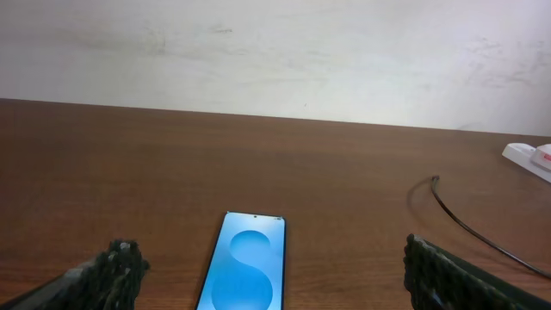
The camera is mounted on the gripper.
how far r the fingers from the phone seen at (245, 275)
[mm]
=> Around 202 mm to the phone seen at (245, 275).
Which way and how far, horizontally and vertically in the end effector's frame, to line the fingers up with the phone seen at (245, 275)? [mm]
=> Go 29 mm left and 156 mm down.
